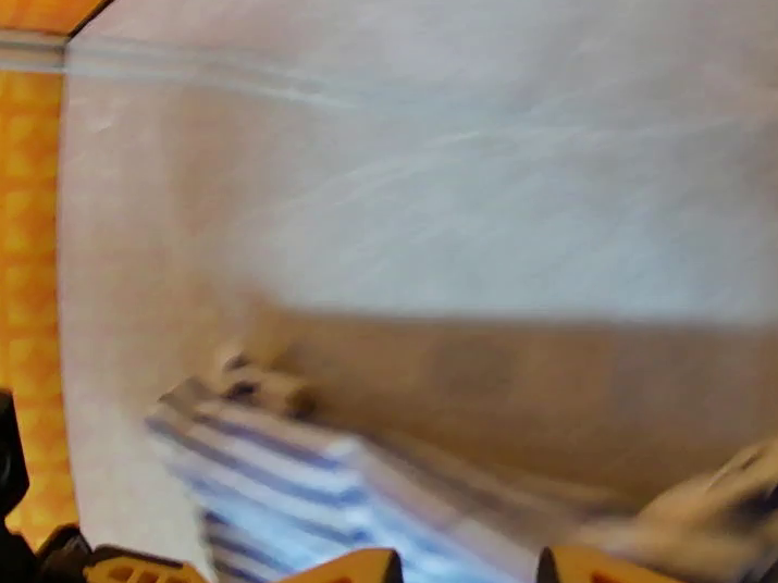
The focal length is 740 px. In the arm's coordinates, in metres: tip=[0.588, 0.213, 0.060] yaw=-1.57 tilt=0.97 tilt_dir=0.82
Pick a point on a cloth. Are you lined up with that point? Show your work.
Cloth: pixel (286, 496)
Going straight down, the gripper lands at: (667, 466)
Gap right in the picture ~ -0.115 m
Gap up in the picture ~ -0.029 m
Picture right, in the arm's axes = (cos(yaw), sin(yaw)) = (cos(-1.57), sin(-1.57)) = (0.001, -1.000)
Picture up, in the arm's axes = (-sin(yaw), cos(yaw)) = (1.000, 0.001)
Move = gap right * picture right + gap up * picture up = -0.115 * (0.001, -1.000) + (-0.029) * (1.000, 0.001) = (-0.029, 0.115) m
Goal = tip + move = (0.588, 0.213) + (-0.029, 0.115) = (0.559, 0.328) m
Length of the move = sqrt((-0.029)**2 + 0.115**2) = 0.119 m
Lined up (within 0.02 m)? 0.119 >= 0.02, so no
